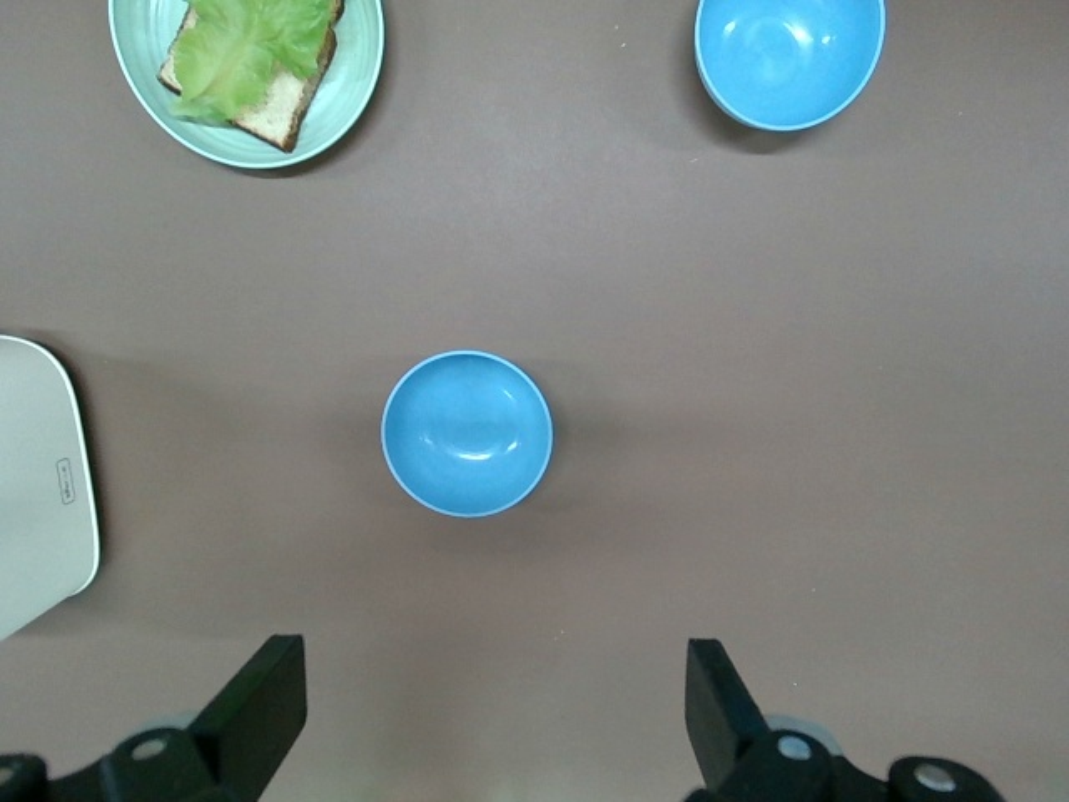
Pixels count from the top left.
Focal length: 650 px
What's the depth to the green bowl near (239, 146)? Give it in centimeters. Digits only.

49.7

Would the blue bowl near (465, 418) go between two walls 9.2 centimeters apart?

no

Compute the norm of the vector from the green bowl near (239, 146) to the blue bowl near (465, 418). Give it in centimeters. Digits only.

27.6

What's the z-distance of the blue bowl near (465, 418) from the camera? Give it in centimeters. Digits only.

54.7

